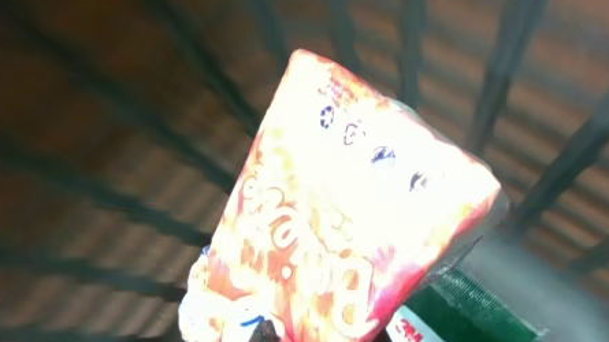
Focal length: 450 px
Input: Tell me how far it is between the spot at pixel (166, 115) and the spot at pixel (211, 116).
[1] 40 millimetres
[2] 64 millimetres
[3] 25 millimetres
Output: [3] 25 millimetres
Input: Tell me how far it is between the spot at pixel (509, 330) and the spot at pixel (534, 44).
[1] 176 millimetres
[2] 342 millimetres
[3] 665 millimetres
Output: [1] 176 millimetres
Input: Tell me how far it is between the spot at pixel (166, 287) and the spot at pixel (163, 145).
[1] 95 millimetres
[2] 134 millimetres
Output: [1] 95 millimetres
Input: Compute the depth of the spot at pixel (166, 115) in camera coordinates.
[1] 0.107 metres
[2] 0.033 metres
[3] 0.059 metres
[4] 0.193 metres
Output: [4] 0.193 metres
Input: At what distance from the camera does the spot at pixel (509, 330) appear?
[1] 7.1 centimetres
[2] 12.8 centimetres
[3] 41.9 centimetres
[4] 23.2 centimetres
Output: [4] 23.2 centimetres
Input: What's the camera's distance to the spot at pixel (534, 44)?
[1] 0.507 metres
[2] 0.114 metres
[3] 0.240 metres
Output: [2] 0.114 metres
